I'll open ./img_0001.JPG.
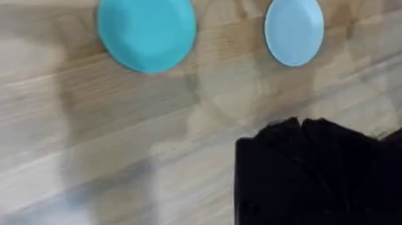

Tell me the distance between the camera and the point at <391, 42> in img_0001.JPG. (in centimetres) The camera is 57.4 centimetres from the point at <391, 42> in img_0001.JPG.
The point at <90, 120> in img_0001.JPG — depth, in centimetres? About 37.0 centimetres.
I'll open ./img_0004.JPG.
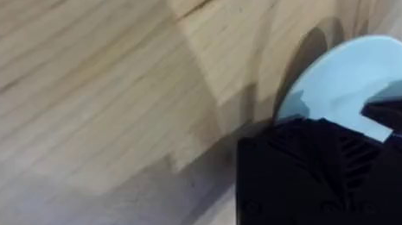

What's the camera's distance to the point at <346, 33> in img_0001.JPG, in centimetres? Roughly 51.9 centimetres.
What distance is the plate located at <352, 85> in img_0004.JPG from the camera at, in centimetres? That's 19.2 centimetres.
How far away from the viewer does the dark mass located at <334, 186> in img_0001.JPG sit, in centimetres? The camera is 13.4 centimetres from the dark mass located at <334, 186> in img_0001.JPG.
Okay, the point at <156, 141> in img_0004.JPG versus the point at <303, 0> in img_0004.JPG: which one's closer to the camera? It's the point at <156, 141> in img_0004.JPG.
